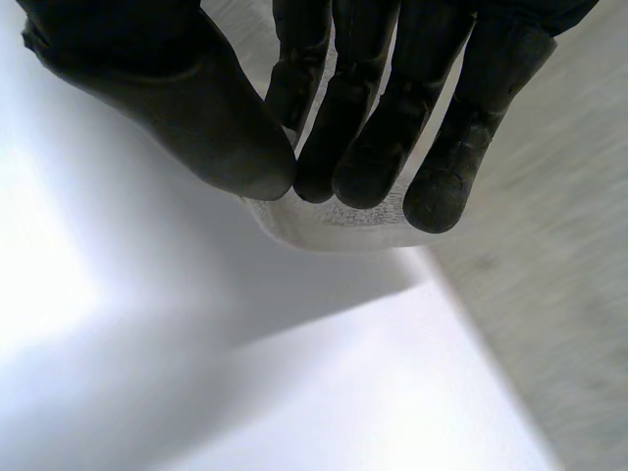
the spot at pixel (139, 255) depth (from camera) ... 27.8 cm.
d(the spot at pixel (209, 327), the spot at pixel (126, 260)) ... 7.5 cm.
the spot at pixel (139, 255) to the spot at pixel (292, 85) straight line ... 19.2 cm.
